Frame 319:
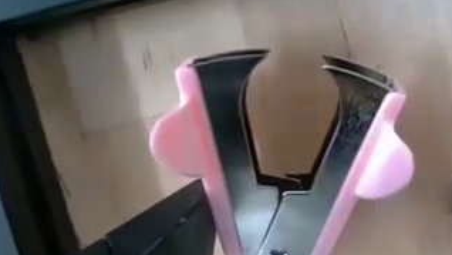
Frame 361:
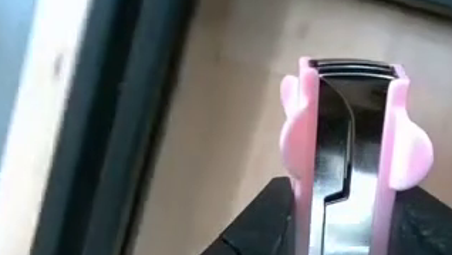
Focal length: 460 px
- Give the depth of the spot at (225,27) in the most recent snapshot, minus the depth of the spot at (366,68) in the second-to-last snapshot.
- 3.3 cm.
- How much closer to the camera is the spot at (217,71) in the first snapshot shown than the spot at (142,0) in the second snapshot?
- 2.4 cm.
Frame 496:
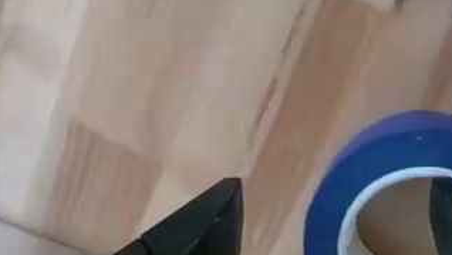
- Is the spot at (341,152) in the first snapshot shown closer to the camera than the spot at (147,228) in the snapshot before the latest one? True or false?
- True.
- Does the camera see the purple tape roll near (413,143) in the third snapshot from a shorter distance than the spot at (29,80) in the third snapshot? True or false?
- True.
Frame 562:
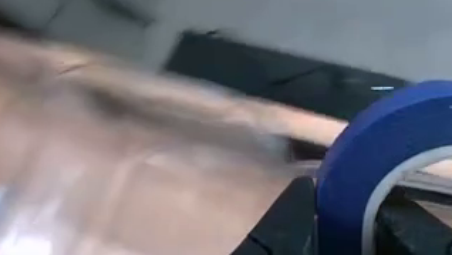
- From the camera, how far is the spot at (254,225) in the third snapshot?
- 15.3 cm.
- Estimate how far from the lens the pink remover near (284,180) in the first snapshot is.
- 9.5 cm.
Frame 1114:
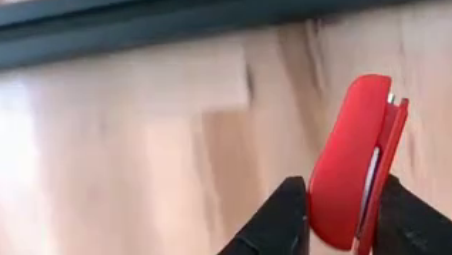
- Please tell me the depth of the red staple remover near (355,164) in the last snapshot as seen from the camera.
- 9.6 cm.
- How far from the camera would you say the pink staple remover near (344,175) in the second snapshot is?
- 9.2 cm.
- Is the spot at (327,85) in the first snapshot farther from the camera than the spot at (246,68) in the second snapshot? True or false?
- False.
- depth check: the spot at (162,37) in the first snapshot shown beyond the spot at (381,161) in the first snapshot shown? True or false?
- True.
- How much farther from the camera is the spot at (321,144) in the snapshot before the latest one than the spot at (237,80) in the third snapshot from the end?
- 16.6 cm.
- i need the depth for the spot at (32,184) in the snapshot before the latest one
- 42.1 cm.
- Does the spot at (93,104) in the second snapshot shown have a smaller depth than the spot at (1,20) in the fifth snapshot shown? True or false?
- True.
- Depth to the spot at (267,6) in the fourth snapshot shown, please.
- 151.4 cm.
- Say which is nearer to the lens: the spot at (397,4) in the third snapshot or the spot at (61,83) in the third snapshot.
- The spot at (397,4) in the third snapshot.
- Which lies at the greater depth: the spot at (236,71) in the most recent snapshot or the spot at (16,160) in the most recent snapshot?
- The spot at (16,160) in the most recent snapshot.
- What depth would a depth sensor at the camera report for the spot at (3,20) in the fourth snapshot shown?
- 49.7 cm.
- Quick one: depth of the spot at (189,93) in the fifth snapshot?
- 17.4 cm.
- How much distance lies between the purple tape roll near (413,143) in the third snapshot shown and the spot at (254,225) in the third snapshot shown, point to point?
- 6.5 cm.
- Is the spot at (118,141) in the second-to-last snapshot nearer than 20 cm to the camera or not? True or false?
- False.
